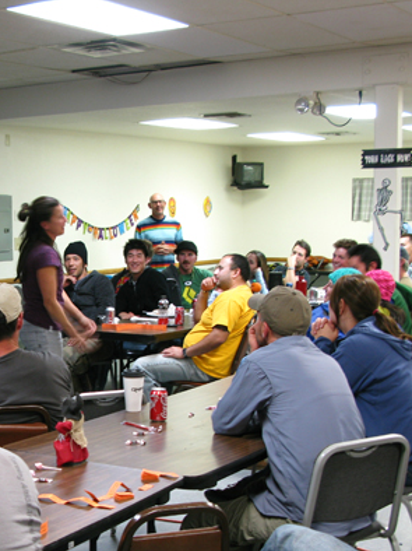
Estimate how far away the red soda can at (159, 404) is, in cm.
333.0
